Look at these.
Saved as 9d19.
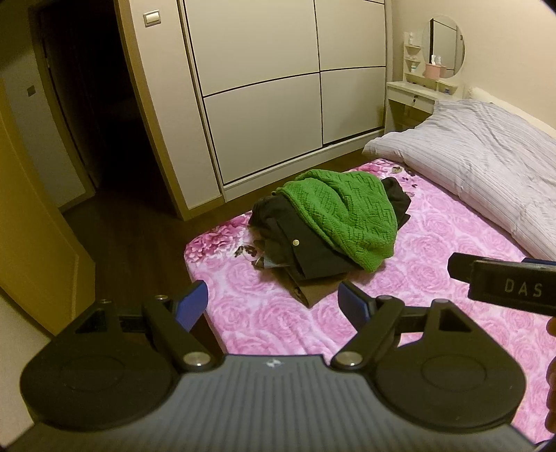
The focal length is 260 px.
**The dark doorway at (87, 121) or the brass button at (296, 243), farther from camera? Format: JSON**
{"value": "dark doorway"}

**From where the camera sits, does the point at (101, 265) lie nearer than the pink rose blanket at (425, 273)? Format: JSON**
{"value": false}

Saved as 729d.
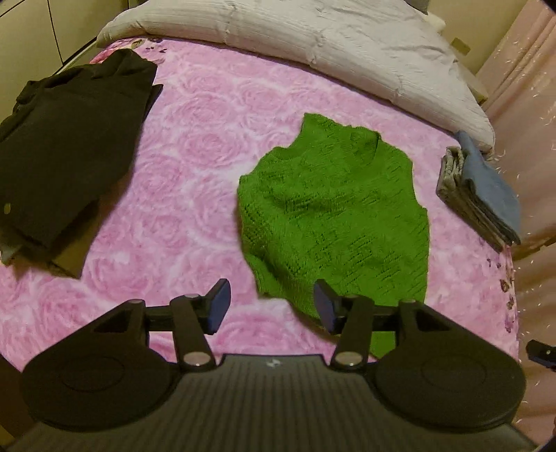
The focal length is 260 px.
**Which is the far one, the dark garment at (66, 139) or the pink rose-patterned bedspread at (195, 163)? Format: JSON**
{"value": "pink rose-patterned bedspread"}

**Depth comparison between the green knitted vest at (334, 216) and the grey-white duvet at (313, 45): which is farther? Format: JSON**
{"value": "grey-white duvet"}

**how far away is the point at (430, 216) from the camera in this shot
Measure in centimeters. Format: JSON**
{"value_cm": 52.4}

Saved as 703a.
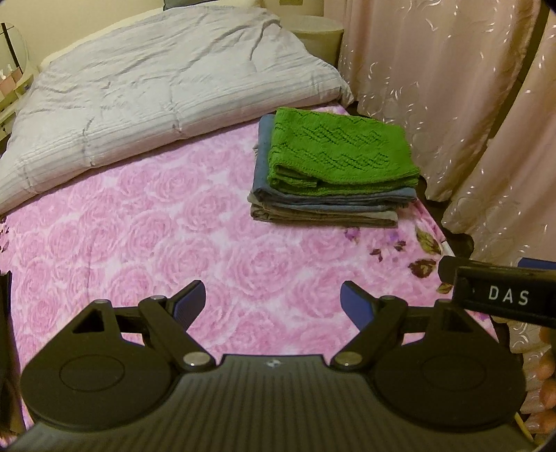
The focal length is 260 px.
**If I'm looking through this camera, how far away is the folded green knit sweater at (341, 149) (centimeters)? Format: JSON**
{"value_cm": 47.2}

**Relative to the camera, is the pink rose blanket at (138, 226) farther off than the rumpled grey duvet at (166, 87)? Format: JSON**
{"value": false}

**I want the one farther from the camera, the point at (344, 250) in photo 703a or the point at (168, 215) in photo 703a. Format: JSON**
{"value": "point at (168, 215) in photo 703a"}

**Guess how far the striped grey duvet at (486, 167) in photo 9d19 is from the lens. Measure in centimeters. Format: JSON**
{"value_cm": 75.4}

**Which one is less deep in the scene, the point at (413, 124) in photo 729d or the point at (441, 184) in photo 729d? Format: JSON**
{"value": "point at (441, 184) in photo 729d"}

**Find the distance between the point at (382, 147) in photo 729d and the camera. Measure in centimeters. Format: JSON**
{"value_cm": 54.3}

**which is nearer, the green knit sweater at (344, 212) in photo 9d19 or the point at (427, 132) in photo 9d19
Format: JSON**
{"value": "green knit sweater at (344, 212) in photo 9d19"}

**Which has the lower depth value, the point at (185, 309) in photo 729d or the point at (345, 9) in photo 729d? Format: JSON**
{"value": "point at (185, 309) in photo 729d"}

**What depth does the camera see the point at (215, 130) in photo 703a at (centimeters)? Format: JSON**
{"value_cm": 71.5}

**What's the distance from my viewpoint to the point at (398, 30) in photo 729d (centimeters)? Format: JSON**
{"value_cm": 82.4}

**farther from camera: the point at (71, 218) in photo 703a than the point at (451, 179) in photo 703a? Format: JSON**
{"value": false}

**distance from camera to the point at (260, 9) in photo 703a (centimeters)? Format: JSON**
{"value_cm": 102.8}

